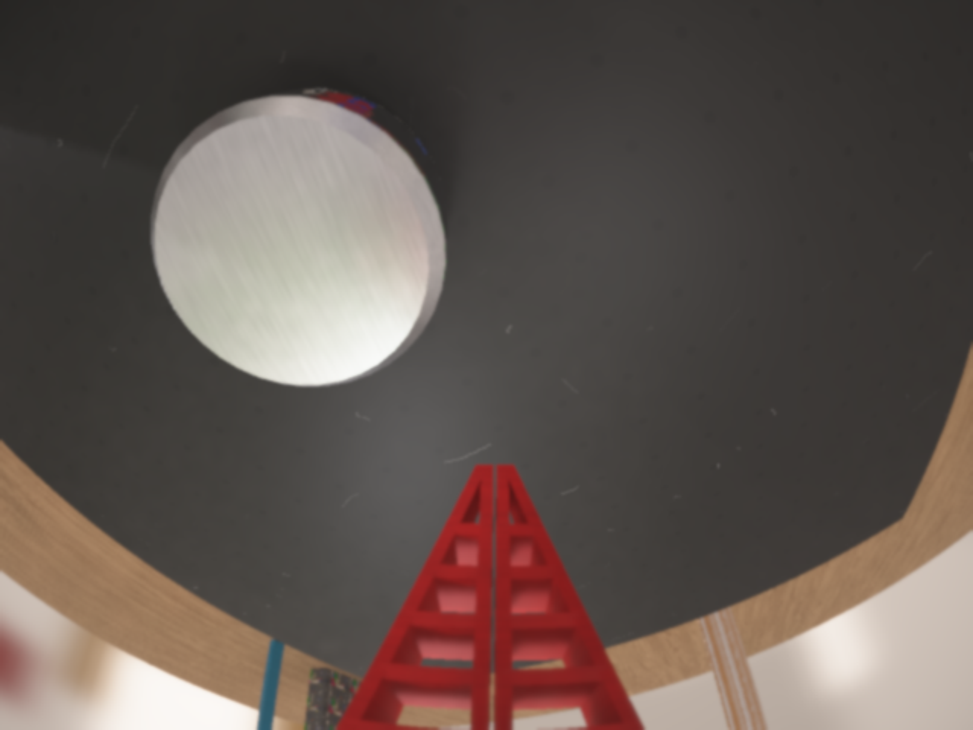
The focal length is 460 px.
Is the surface at x=970, y=260 on the gripper's right or left side?
Right
Tell me the along-axis distance from the gripper's tips to the can at x=303, y=236.
Approx. 0.031m
In 3D, how far are the fingertips from the surface at x=484, y=6?
Approx. 0.124m
How far is the can at x=303, y=236 displaced sideways from the gripper fingers?
0.047m left
